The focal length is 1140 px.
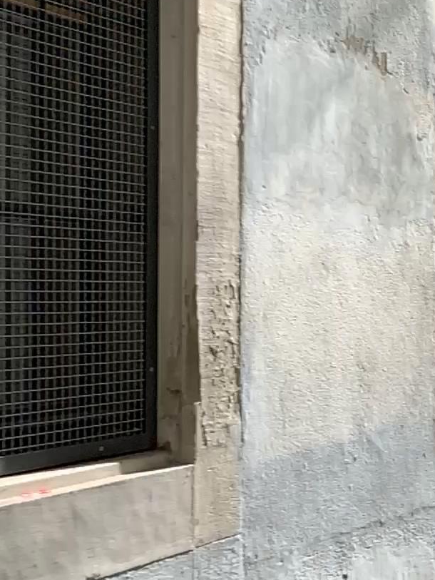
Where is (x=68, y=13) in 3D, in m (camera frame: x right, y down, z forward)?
(-0.27, -0.51, 2.13)

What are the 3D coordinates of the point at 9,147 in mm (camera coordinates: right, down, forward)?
(-346, -239, 1951)

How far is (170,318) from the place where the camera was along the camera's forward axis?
2.21m

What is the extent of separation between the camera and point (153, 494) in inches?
83.2

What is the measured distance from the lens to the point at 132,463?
6.94 feet

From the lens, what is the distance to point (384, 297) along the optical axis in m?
2.83

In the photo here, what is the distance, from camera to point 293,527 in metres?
2.49

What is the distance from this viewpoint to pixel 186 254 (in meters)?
2.20

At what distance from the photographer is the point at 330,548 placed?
8.60 feet

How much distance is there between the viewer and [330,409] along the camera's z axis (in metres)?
2.61

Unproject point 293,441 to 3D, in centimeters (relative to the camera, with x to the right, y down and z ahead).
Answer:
(16, 33, 249)

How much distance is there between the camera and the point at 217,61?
88.4 inches
